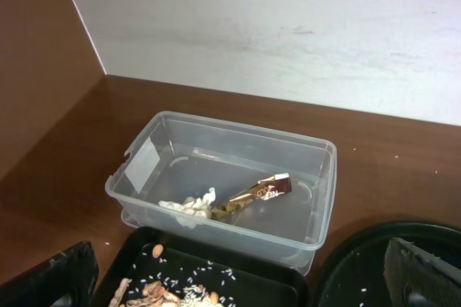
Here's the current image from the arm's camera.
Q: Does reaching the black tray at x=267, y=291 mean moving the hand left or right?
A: right
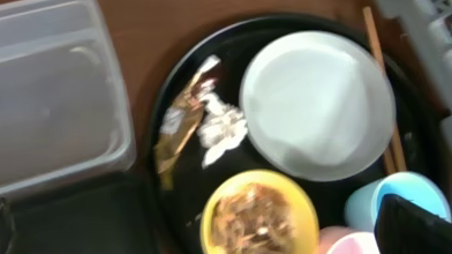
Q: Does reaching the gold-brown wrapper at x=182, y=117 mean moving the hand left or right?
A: left
